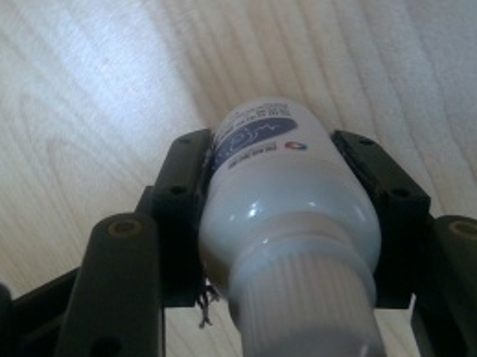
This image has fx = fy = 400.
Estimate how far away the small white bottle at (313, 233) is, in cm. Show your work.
Real size ≈ 3.2 cm
Edge pixels: (199, 239), (379, 230)
Size in pixels = √((379 − 199)² + (239 − 230)²) = 180 px
Distance = focal length × real size / size in pixels = 400 × 3.2 / 180 = 7.1 cm
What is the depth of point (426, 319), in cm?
7.0
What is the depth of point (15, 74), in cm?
11.7
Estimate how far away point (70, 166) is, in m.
0.127
